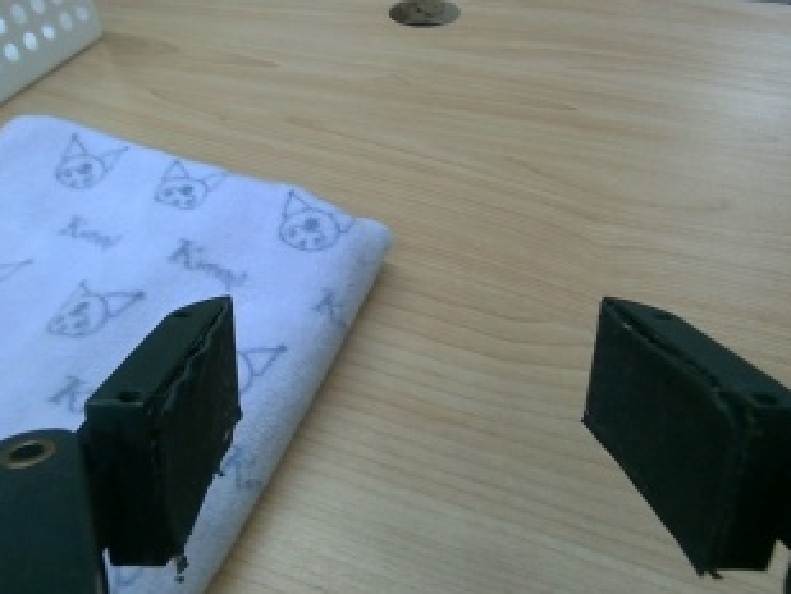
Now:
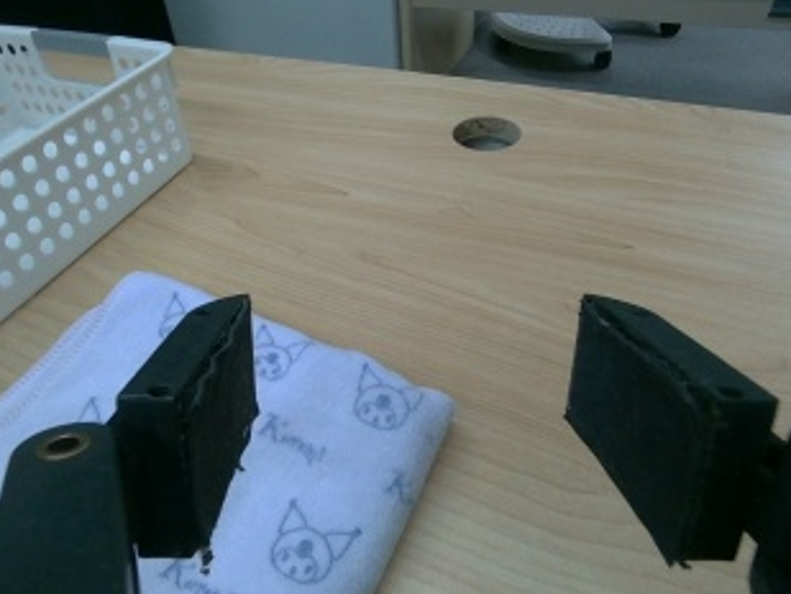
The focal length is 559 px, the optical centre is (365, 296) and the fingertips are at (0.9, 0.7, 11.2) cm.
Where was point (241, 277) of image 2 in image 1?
[158, 141]
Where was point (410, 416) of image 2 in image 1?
[341, 237]
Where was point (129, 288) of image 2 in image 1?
[18, 128]
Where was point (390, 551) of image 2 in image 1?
[320, 373]
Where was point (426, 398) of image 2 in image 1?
[359, 223]
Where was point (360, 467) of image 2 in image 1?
[285, 288]
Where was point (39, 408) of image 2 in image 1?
out of view
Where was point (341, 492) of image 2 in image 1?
[264, 313]
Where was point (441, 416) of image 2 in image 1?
[376, 242]
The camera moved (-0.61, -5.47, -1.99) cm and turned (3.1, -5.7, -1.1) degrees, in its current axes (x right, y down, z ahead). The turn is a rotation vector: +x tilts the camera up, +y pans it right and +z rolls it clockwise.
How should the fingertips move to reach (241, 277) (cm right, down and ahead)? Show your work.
Same point in image 1: (158, 141)
Lens distortion: small
With the camera's turn undone = (158, 141) rotated by (-3.1, 5.7, 1.1) degrees = (224, 174)
Shift in y = 174 - 277 = -103 px
Pixels from centre = 174 - 296 = -122 px
Depth = (focal length · move down - pixels from centre · move ahead) / shift = (559 · (-5.47) - (-122) · (-1.99)) / (-103) = (-3057.73 - 242.78) / (-103) = -3300.51 / (-103) = 32.0 cm
Right of the camera = (x - centre x) · depth / focal length = (241 - 365) · 32.0 / 559 = -7.1 cm
Down from the camera = (y - centre y) · depth / focal length = (277 - 296) · 32.0 / 559 = -1.1 cm
Offset = (right, down, depth) - fingertips = (-7.1, -1.1, 32.0) - (0.9, 0.7, 11.2) = (-8.0, -1.8, 20.8) cm
Between the fingers? no
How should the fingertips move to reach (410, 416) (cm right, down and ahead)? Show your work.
Same point in image 1: (341, 237)
Lens distortion: small
With the camera's turn undone = (341, 237) rotated by (-3.1, 5.7, 1.1) degrees = (397, 268)
Shift in y = 268 - 416 = -148 px
Pixels from centre = 268 - 296 = -28 px
Depth = (focal length · move down - pixels from centre · move ahead) / shift = (559 · (-5.47) - (-28) · (-1.99)) / (-148) = (-3057.73 - 55.72) / (-148) = -3113.45 / (-148) = 21.0 cm
Right of the camera = (x - centre x) · depth / focal length = (410 - 365) · 21.0 / 559 = 1.7 cm
Down from the camera = (y - centre y) · depth / focal length = (416 - 296) · 21.0 / 559 = 4.5 cm
Offset = (right, down, depth) - fingertips = (1.7, 4.5, 21.0) - (0.9, 0.7, 11.2) = (0.8, 3.8, 9.8) cm
Between the fingers? no
